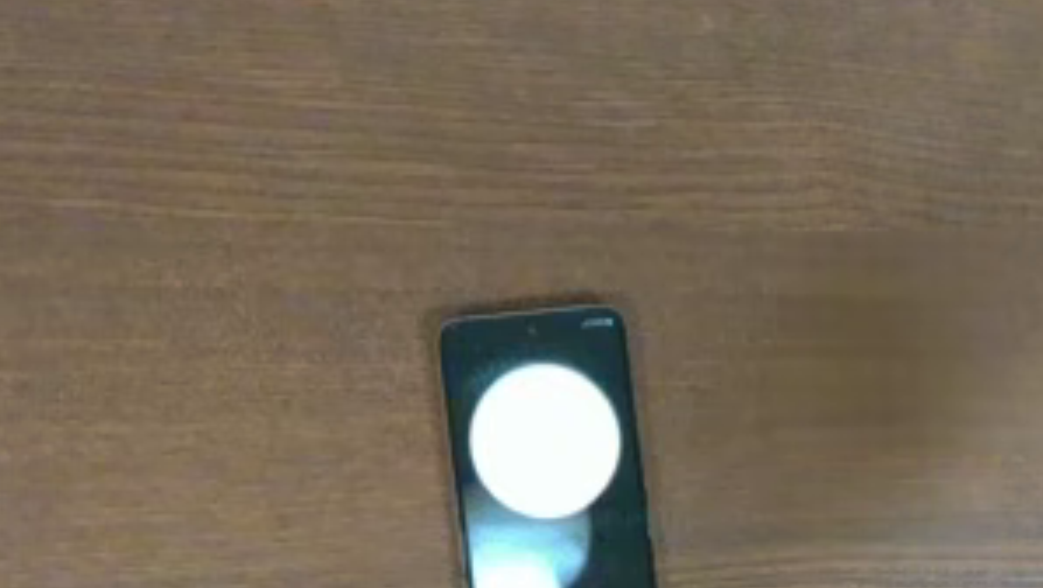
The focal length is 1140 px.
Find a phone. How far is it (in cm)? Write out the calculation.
Pixel: (547, 463)
Edges: (463, 547), (650, 523)
Size in the image = √((650 − 463)² + (547 − 523)²) = 189 px
Physical size ≈ 7.1 cm
Distance = focal length × physical size ÷ size in the image = 1140 × 7.1 ÷ 189 = 42.8 cm
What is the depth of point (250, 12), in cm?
41.5
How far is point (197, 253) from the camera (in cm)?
40.3
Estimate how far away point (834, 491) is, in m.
0.449
